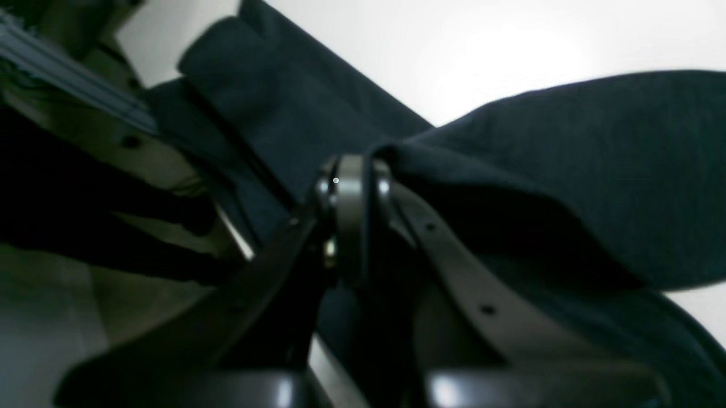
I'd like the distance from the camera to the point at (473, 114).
0.204 meters from the camera.

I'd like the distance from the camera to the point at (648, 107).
0.175 meters from the camera.

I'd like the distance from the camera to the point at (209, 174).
0.251 meters from the camera.

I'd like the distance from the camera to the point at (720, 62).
0.172 meters from the camera.

